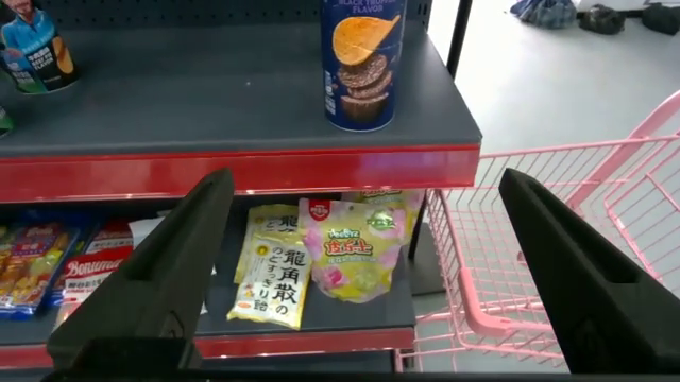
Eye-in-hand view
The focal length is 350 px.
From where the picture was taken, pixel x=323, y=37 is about 27 centimetres away.
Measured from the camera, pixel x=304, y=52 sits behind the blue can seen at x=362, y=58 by 19 centimetres.
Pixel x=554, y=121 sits 201 centimetres from the camera.
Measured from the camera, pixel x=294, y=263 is 67 centimetres away.
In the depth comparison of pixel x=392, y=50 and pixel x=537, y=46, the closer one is pixel x=392, y=50.
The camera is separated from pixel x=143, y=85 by 39 centimetres.
